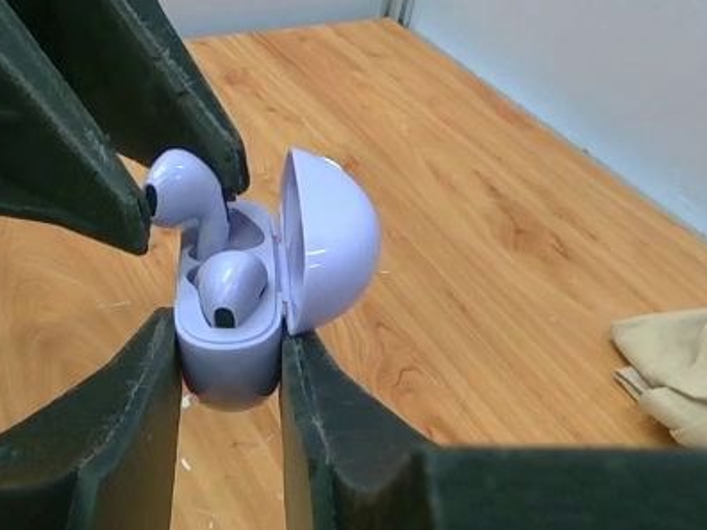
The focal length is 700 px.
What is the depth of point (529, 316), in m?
0.505
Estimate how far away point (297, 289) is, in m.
0.125
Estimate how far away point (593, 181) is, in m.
0.658
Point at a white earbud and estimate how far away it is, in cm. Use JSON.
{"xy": [182, 188], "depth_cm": 13.4}
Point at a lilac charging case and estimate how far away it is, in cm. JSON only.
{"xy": [322, 256], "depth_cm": 12.1}
